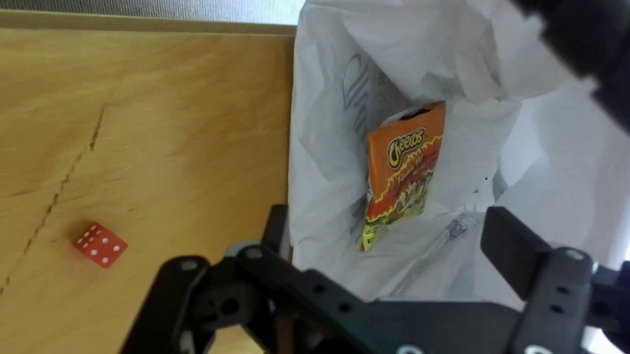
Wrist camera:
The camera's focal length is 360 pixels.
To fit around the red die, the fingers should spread 2cm.
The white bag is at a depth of 29cm.
